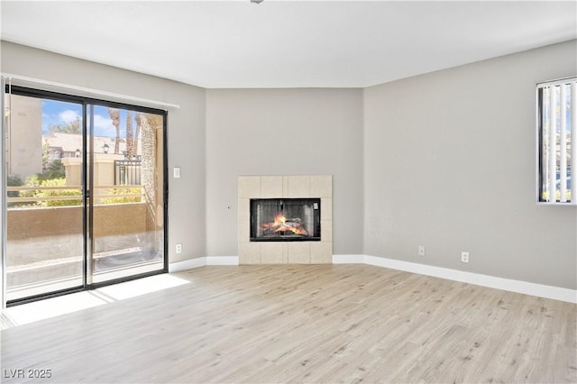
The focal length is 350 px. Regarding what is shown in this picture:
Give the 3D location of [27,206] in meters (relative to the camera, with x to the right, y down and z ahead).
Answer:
(-2.62, 0.15, 3.46)

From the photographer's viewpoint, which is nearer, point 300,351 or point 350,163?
point 300,351

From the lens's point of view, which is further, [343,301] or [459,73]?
[459,73]

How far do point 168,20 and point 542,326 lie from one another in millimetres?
4009

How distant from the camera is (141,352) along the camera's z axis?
96.3 inches

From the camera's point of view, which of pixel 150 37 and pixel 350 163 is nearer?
pixel 150 37

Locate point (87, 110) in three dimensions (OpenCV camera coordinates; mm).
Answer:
(-2263, -916, 3875)

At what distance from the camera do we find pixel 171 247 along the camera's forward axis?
4637 millimetres

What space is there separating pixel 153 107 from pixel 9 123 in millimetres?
1545

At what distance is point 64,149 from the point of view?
3697 millimetres

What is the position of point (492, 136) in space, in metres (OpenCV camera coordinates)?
(2.30, -0.62, 3.88)

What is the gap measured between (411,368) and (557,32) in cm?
327

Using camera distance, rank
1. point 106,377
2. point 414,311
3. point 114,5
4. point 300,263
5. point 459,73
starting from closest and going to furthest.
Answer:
point 106,377 → point 114,5 → point 414,311 → point 459,73 → point 300,263

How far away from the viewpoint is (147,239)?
447 cm

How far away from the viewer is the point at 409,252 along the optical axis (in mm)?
4641

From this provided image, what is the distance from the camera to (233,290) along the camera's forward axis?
379cm

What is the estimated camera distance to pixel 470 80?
159 inches

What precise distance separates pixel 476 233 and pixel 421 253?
744 mm

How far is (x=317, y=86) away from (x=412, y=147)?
1.57m

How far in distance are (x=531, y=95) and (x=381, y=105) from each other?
70.6 inches

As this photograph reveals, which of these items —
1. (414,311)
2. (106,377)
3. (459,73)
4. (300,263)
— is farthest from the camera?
(300,263)

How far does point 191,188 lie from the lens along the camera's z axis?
486cm

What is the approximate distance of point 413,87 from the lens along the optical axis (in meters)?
4.57
